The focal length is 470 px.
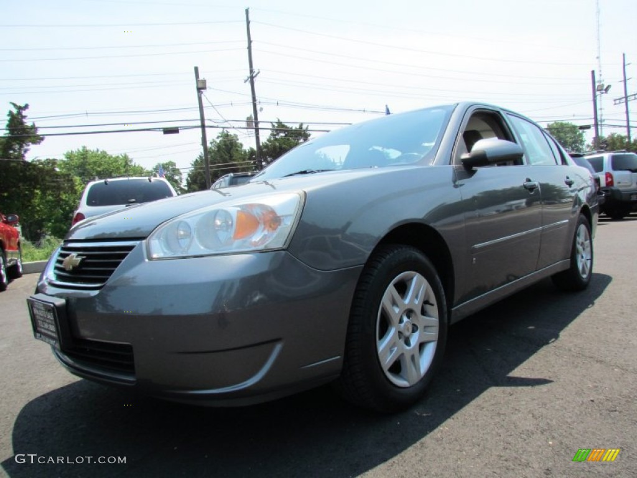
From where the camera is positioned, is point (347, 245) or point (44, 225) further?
point (44, 225)

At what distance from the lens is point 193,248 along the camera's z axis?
1.76 meters

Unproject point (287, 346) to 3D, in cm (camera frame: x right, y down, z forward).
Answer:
(-12, 39, 171)

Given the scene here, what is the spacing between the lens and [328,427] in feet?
6.77

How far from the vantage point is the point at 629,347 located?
285cm

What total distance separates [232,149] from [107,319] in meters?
57.0

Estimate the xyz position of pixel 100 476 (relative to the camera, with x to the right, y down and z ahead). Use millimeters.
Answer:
(-837, 911, 1793)

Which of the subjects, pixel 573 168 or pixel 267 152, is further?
pixel 267 152

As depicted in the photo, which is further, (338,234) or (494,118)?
(494,118)

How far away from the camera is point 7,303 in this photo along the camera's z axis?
19.3 ft

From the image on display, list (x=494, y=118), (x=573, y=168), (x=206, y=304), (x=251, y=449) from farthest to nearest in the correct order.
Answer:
(x=573, y=168), (x=494, y=118), (x=251, y=449), (x=206, y=304)

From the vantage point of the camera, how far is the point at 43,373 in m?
3.04

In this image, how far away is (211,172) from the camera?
185 feet

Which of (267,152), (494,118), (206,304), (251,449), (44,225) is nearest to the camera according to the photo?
(206,304)

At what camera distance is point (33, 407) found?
8.19 feet

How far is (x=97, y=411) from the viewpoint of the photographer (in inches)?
93.7

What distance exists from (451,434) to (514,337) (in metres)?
1.45

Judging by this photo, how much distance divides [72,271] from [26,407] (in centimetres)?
101

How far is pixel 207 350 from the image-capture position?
1.63m

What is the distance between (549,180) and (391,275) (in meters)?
2.16

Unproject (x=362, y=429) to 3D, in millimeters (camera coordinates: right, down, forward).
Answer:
(190, 825, 2027)

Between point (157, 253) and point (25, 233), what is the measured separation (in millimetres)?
77432

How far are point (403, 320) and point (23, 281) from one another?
826 centimetres
